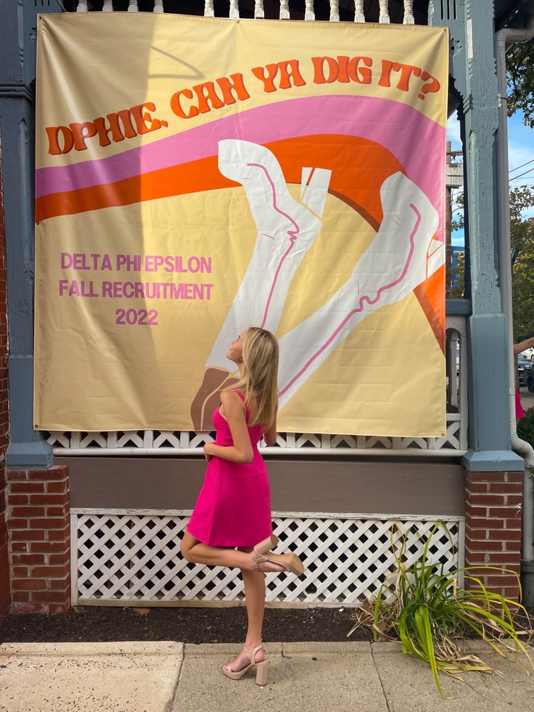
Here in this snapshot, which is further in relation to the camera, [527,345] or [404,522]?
[527,345]

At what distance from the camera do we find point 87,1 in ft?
12.8

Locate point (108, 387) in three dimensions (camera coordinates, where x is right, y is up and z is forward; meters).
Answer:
(-1.01, -0.20, 3.71)

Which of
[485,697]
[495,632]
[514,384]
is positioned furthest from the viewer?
[514,384]

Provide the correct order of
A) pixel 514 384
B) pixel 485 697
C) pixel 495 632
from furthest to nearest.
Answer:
pixel 514 384 > pixel 495 632 > pixel 485 697

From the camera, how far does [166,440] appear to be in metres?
4.12

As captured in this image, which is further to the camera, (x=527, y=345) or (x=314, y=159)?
(x=527, y=345)

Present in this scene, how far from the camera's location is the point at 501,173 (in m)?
3.95

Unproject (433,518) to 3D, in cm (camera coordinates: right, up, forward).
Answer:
(111, -108, 385)

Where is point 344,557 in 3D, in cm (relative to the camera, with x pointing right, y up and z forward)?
(57, -149, 429)

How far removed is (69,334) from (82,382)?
1.05ft

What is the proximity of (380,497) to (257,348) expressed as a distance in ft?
5.44

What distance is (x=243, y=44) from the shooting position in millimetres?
3615

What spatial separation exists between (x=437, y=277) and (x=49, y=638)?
3250 millimetres

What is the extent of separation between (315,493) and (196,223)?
1930mm

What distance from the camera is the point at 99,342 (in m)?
3.70

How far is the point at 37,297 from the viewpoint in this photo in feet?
12.1

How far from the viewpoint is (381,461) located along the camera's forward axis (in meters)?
3.89

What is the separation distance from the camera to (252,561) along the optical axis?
9.38ft

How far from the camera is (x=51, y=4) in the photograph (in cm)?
369

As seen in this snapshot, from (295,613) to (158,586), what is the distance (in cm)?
93

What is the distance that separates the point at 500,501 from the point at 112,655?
2.52 meters

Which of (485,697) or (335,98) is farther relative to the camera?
(335,98)
